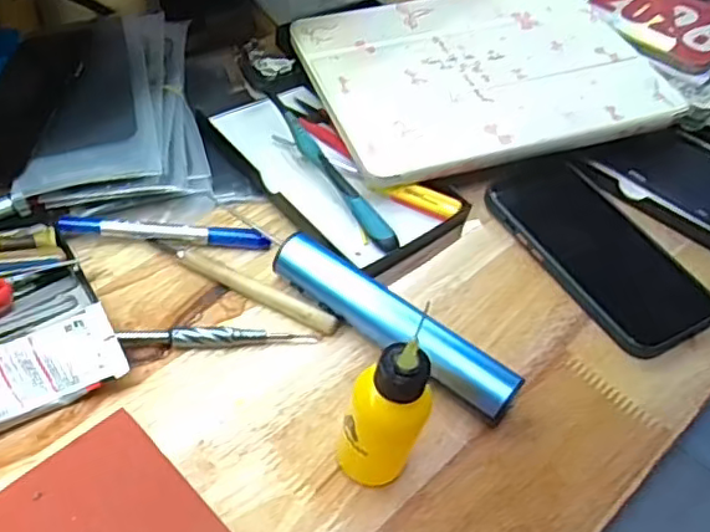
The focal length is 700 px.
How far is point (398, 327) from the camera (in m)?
0.384
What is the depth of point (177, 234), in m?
0.429
